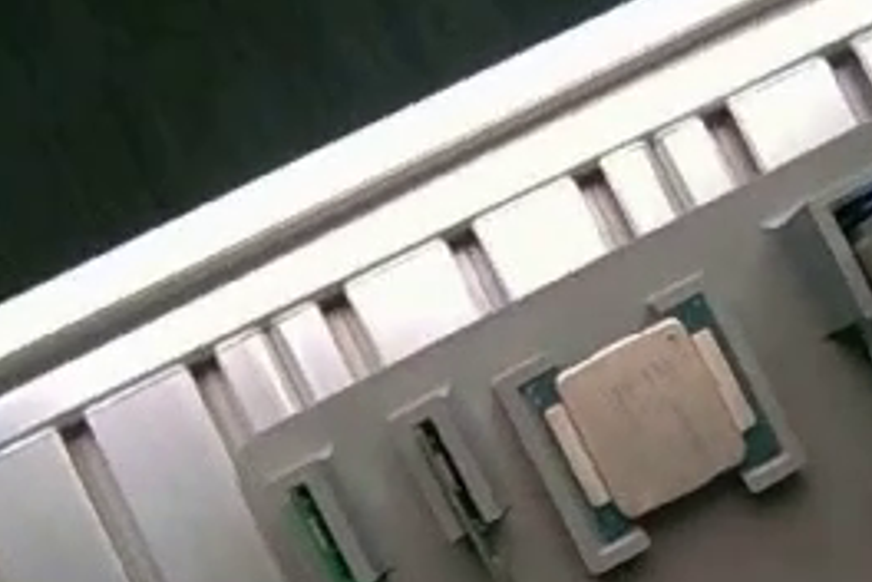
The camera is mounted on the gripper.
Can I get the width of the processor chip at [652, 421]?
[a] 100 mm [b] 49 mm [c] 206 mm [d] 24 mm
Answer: [b] 49 mm
